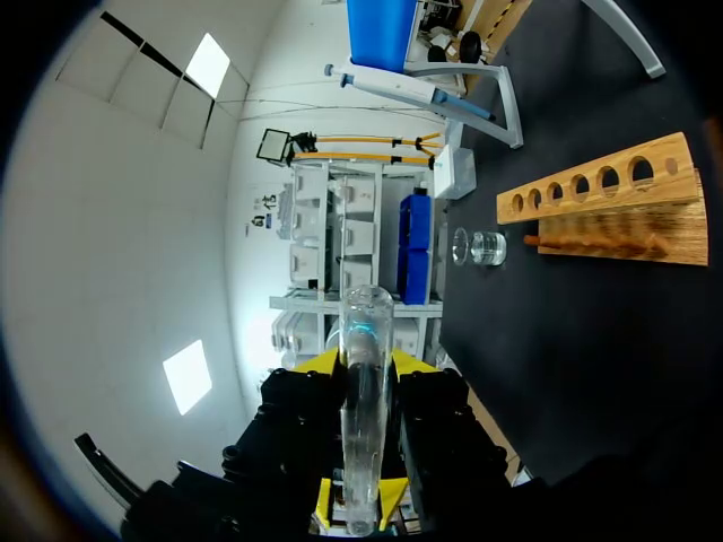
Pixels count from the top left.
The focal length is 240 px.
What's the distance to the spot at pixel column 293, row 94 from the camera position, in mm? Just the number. 2179
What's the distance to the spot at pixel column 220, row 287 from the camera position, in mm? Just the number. 2333
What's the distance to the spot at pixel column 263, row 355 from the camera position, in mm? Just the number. 2498
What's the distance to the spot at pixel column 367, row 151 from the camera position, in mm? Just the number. 2178
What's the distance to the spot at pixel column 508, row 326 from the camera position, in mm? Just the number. 336
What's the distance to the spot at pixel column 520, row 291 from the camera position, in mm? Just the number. 313
